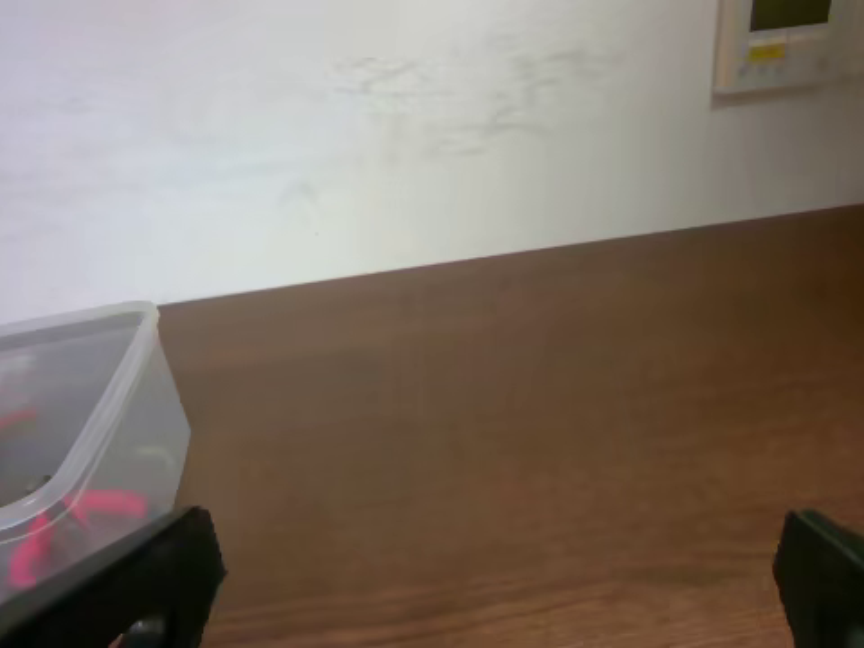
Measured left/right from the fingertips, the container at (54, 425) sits 11.5 in left.
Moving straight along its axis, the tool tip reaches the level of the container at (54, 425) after 9.7 in.
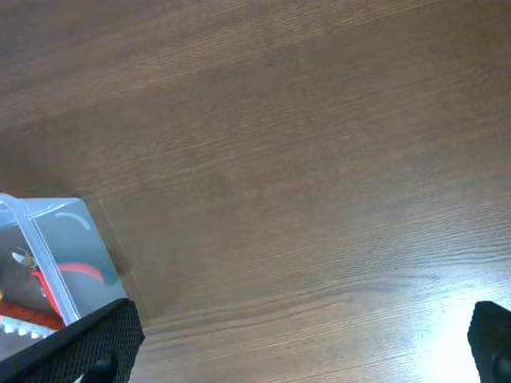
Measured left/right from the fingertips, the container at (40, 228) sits 8.4 in left.
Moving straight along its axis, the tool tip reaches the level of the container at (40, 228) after 6.6 in.
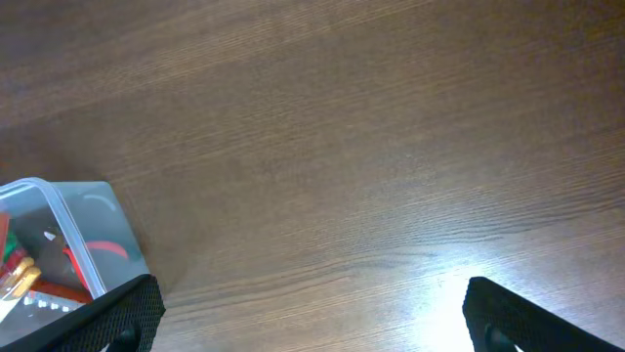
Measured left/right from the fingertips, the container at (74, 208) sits 8.5 in left.
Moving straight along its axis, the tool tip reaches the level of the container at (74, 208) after 6.8 in.
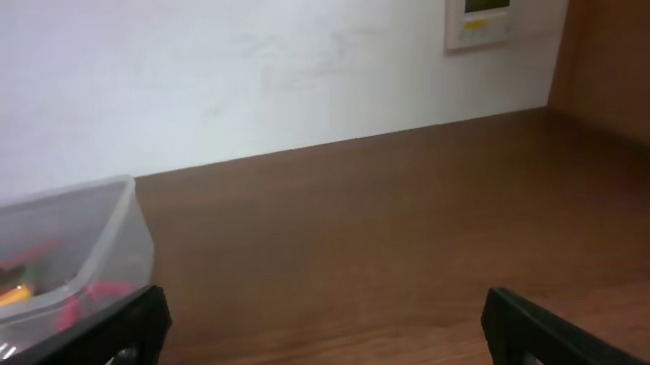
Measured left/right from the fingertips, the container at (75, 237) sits 11.4 in left.
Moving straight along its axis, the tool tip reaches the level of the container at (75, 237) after 9.6 in.
